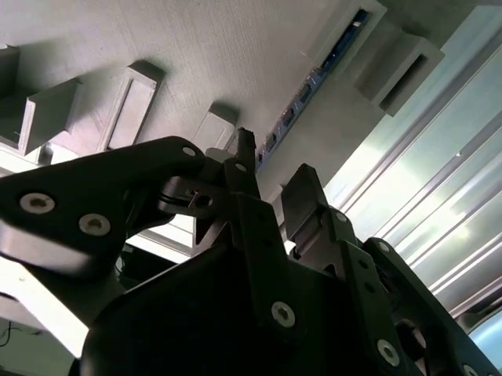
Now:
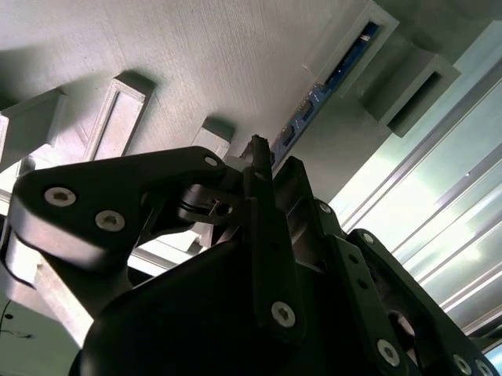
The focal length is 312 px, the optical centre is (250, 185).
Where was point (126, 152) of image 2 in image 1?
[138, 137]
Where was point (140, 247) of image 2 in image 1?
[151, 230]
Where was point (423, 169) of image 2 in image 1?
[413, 151]
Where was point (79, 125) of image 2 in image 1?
[95, 113]
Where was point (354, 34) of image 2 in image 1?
[346, 20]
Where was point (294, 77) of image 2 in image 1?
[293, 64]
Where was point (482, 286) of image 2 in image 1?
[476, 263]
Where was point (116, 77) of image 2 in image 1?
[129, 66]
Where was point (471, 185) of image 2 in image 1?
[462, 164]
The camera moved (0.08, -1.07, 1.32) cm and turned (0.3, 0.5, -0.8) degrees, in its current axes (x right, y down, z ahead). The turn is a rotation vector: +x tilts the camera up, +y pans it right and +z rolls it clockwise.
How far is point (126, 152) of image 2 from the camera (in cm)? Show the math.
Match in image 1: (138, 137)
Lens distortion: small
Without the rotation = (138, 137) rotated by (-0.3, -0.5, 0.8) degrees = (136, 137)
Shift in y = 137 - 152 = -15 px
Pixels from centre = 137 - 185 = -48 px
Depth = (focal length * move down - pixels from centre * move ahead) / shift = (312 * (-1.07) - (-48) * 1.32) / (-15) = (-333.84 - (-63.36)) / (-15) = -270.48 / (-15) = 18.0 cm
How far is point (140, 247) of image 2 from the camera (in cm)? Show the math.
Match in image 1: (151, 230)
Lens distortion: small
Without the rotation = (151, 230) rotated by (-0.3, -0.5, 0.8) degrees = (147, 230)
Shift in y = 230 - 247 = -17 px
Pixels from centre = 230 - 185 = 45 px
Depth = (focal length * move down - pixels from centre * move ahead) / shift = (312 * (-1.07) - 45 * 1.32) / (-17) = (-333.84 - 59.4) / (-17) = -393.24 / (-17) = 23.1 cm
